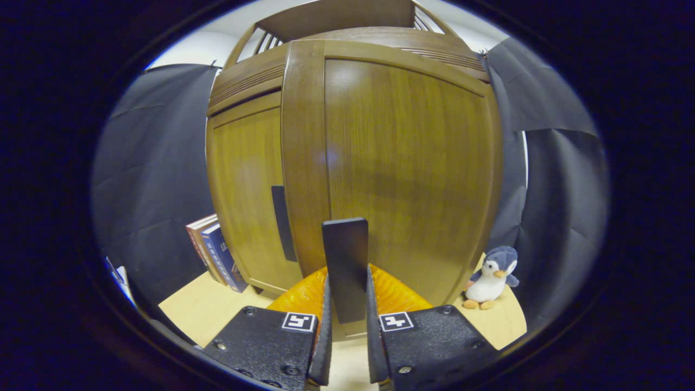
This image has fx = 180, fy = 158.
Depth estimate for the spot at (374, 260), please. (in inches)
5.6
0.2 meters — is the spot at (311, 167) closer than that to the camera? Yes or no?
Yes
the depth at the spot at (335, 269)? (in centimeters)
11.0
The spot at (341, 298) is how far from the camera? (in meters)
0.114
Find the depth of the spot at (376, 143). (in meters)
0.112
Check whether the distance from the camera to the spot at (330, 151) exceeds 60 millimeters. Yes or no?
Yes
